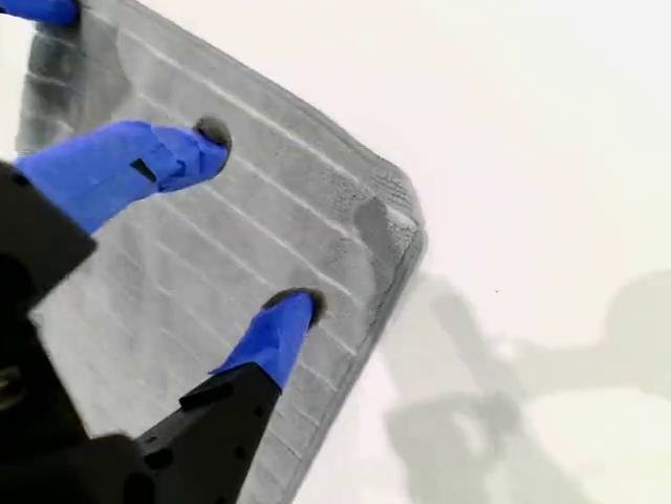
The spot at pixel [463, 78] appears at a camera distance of 18.8 centimeters.
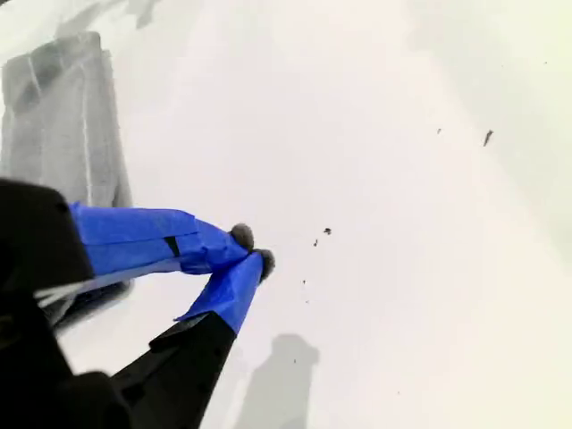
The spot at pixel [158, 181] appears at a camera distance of 25.2 centimeters.
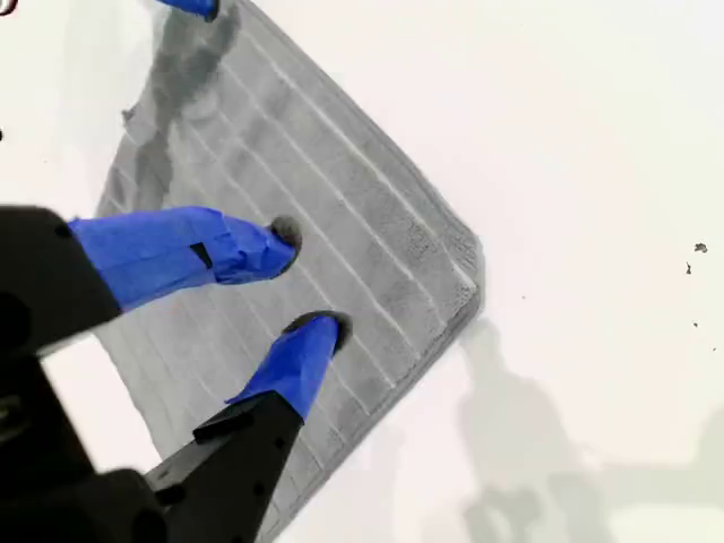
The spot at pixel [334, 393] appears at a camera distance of 28.2 centimeters.
